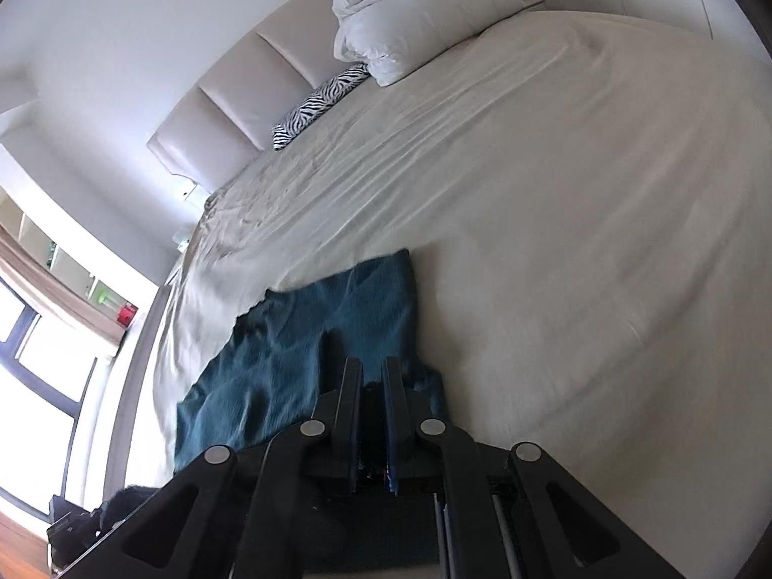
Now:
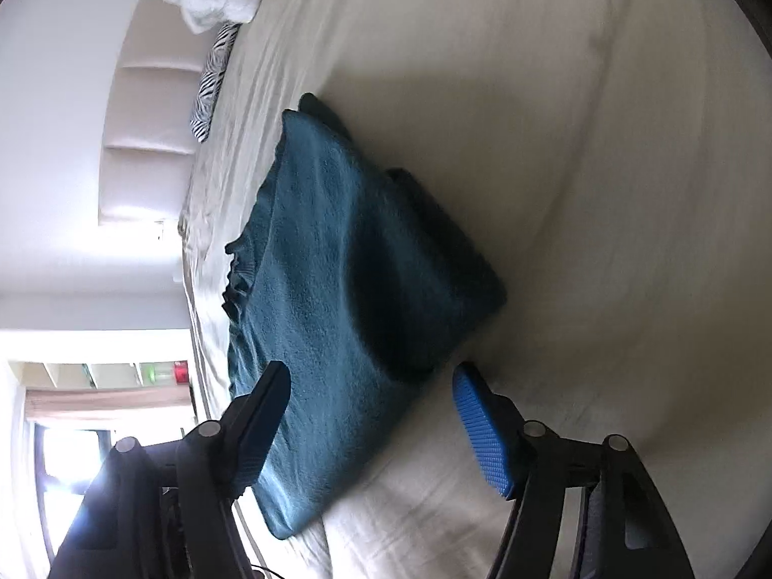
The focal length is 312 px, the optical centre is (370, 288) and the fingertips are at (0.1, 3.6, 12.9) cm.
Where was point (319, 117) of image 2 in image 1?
[407, 278]
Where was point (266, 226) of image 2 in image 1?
[315, 312]
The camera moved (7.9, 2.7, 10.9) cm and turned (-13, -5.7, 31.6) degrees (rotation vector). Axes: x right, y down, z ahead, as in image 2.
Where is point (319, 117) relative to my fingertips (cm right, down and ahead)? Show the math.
In image 1: (407, 278)
Lens distortion: significant, but it mostly cancels in the depth
Without the rotation = (407, 278) rotated by (13, 5.7, -31.6) degrees = (408, 180)
Disparity in x = 408 - 319 = 89 px
Pixels from centre = 408 - 370 = 38 px
Depth = (focal length · move right - pixels from centre · move ahead) / disparity = (312 · 7.9 - 38 · 10.9) / 89 = (2464.8 - 414.2) / 89 = 2050.6 / 89 = 23.0 cm
Right of the camera ≈ -4.3 cm
Down from the camera ≈ -14.2 cm
From the fingertips = (right, down, depth) - fingertips = (-4.3, -14.2, 23.0) - (0.1, 3.6, 12.9) = (-4.4, -17.8, 10.1) cm
Between the fingers? no
